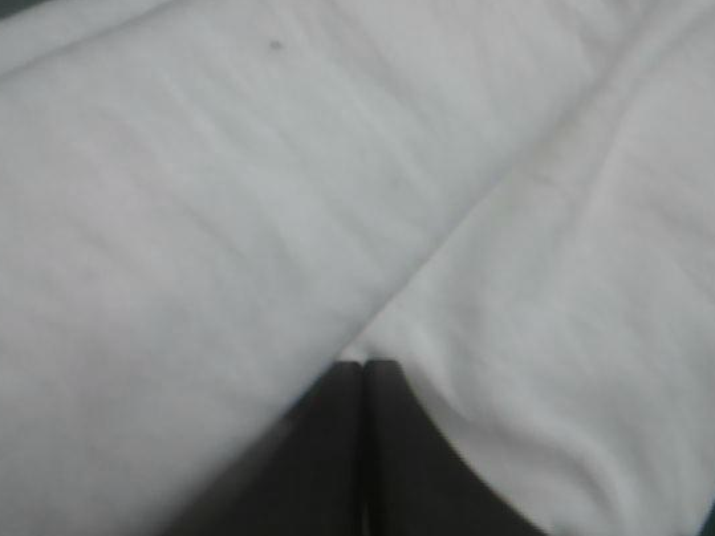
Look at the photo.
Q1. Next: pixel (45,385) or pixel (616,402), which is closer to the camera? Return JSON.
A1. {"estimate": "pixel (45,385)"}

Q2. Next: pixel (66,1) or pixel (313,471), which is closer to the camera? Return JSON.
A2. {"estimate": "pixel (313,471)"}

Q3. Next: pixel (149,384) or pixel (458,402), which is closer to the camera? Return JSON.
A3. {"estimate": "pixel (149,384)"}

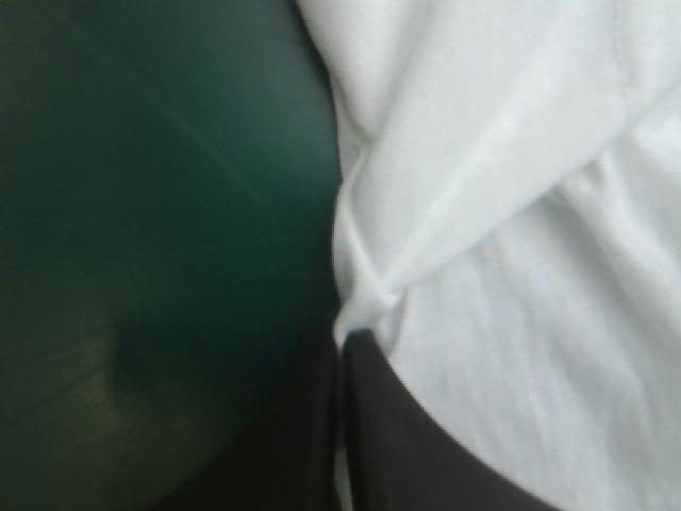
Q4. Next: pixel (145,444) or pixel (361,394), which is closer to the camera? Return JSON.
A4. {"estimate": "pixel (361,394)"}

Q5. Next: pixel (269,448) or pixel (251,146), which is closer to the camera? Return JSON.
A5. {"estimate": "pixel (269,448)"}

